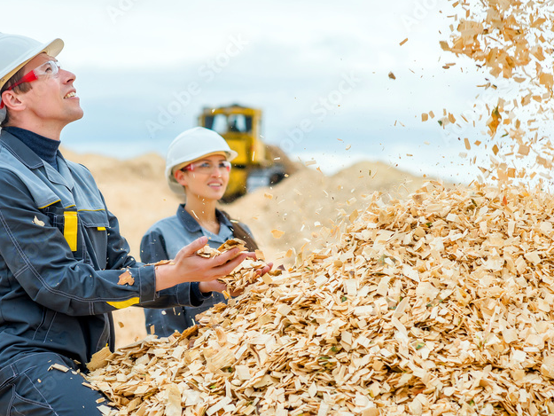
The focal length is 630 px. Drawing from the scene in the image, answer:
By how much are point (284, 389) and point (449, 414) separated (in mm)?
567

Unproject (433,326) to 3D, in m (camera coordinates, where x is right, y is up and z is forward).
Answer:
(0.59, -0.45, 2.41)

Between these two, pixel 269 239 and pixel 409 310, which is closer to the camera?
pixel 409 310

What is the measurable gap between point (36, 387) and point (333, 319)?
114cm

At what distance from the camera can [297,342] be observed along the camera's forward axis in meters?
2.38

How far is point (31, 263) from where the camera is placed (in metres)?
2.30

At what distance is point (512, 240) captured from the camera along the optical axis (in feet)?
9.48

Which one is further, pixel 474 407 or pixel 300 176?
pixel 300 176

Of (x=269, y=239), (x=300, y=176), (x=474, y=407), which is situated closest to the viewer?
(x=474, y=407)

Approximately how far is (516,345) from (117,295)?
1533 mm

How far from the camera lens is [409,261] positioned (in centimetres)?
269

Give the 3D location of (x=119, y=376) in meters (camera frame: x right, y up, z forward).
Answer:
(-0.64, -0.68, 2.51)

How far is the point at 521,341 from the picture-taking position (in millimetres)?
2442

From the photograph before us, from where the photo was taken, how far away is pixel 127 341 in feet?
24.2

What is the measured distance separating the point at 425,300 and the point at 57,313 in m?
1.47

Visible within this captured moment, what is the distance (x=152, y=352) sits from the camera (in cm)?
268

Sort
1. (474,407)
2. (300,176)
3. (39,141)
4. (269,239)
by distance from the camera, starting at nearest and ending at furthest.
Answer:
(474,407) → (39,141) → (269,239) → (300,176)

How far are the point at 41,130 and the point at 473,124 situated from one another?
2328mm

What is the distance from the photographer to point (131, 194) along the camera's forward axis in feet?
55.9

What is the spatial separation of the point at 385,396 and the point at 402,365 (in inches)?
4.9

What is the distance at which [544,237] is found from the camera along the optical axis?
3027mm

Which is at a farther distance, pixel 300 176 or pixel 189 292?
pixel 300 176

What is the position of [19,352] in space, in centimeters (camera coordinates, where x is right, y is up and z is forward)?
(-99, -55, 236)
